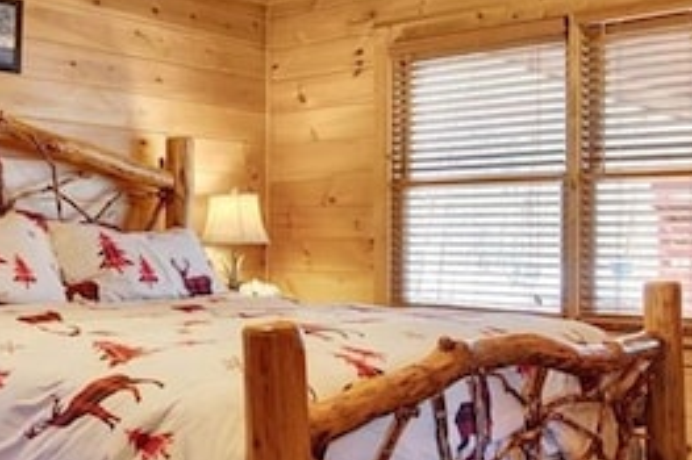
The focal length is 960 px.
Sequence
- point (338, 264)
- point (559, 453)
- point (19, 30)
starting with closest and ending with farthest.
point (559, 453) → point (19, 30) → point (338, 264)

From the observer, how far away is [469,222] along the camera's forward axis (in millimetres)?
4529

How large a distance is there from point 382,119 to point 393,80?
0.64 feet

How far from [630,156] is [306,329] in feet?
6.78

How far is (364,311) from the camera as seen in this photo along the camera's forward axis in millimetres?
3132

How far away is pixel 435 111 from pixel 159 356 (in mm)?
2813

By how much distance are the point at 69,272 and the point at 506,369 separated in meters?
1.90

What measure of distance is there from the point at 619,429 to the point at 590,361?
1.35 feet

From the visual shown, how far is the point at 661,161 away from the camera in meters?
3.99

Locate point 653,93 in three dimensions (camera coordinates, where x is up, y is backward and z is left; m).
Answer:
(0.54, -4.02, -1.21)

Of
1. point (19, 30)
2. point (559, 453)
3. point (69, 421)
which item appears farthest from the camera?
point (19, 30)

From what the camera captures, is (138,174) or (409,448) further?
(138,174)

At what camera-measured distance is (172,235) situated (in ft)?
13.3

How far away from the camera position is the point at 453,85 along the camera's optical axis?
4.58 m

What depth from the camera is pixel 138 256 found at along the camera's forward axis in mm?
3779

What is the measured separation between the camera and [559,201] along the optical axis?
14.0 feet

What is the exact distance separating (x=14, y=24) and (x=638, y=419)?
2.83 metres

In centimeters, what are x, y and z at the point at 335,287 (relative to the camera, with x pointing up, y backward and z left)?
(-30, -492, 7)

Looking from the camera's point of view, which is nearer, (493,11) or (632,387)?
(632,387)

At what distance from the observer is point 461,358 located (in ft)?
6.66

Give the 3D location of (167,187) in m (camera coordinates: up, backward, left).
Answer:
(0.20, -4.42, 0.84)

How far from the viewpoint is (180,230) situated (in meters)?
4.25

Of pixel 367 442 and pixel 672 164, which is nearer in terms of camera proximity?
pixel 367 442
